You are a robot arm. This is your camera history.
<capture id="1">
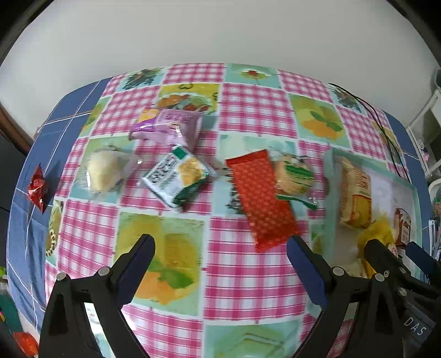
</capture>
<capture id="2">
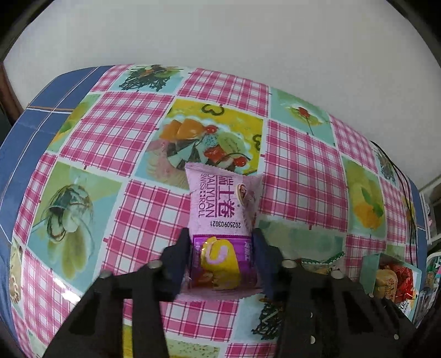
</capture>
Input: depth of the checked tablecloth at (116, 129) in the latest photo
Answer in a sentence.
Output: The depth is 16.2 cm.
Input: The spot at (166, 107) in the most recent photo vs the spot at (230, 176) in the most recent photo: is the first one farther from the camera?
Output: Yes.
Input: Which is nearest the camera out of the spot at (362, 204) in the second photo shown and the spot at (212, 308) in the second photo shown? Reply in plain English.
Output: The spot at (212, 308) in the second photo shown, it seems.
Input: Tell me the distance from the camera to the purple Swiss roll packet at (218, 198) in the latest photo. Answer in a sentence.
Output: The depth is 11.2 cm.
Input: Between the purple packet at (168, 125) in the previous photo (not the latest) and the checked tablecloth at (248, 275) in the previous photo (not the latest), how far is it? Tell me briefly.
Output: Around 20.5 cm, point to point.
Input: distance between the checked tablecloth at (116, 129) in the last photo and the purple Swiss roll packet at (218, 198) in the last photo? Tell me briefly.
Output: About 15.0 cm, straight-line.
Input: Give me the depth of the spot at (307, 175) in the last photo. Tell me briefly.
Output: Roughly 17.4 cm.
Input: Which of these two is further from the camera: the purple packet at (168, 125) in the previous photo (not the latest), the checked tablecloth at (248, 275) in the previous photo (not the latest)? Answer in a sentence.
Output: The purple packet is further.
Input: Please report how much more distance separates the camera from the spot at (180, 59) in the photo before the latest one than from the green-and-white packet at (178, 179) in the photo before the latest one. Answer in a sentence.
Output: My estimate is 12.2 cm.
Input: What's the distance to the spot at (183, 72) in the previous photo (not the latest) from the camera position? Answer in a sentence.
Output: The spot at (183, 72) in the previous photo (not the latest) sits about 29.3 cm away.
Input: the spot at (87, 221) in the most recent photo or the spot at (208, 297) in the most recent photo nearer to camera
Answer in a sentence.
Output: The spot at (208, 297) in the most recent photo is the nearer one.
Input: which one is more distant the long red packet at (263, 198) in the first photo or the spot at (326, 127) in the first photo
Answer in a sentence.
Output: That would be the spot at (326, 127) in the first photo.
